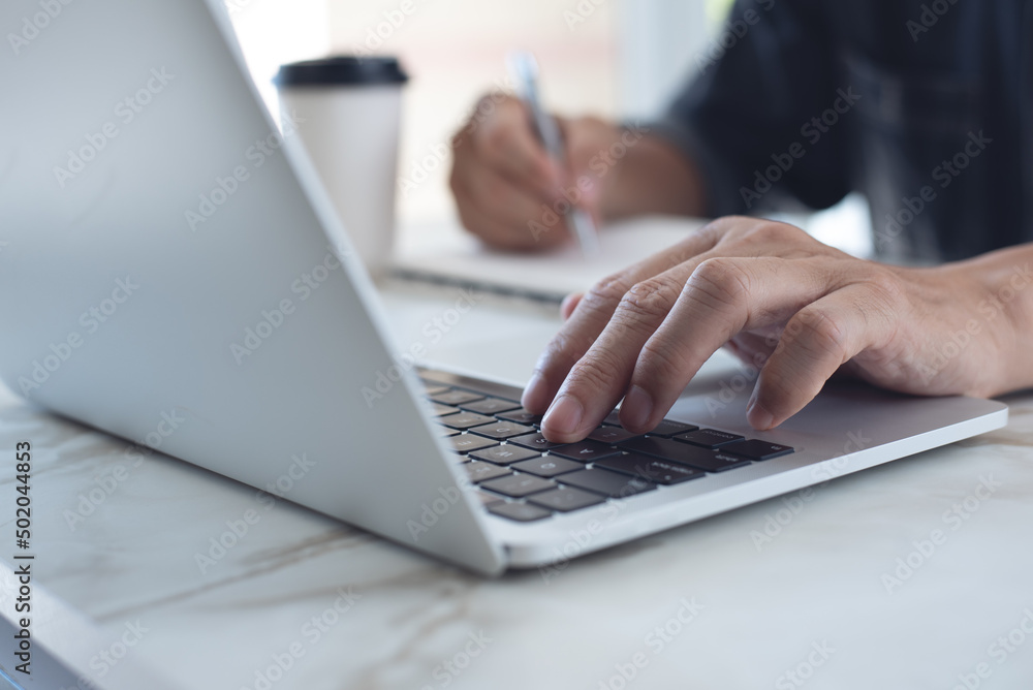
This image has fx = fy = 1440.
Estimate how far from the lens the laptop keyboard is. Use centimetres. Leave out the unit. 53.8
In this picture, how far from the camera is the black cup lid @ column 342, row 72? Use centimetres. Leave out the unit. 88.1
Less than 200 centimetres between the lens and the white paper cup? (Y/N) Y
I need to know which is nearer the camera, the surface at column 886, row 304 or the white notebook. surface at column 886, row 304
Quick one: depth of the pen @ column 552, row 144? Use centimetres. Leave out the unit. 97.4
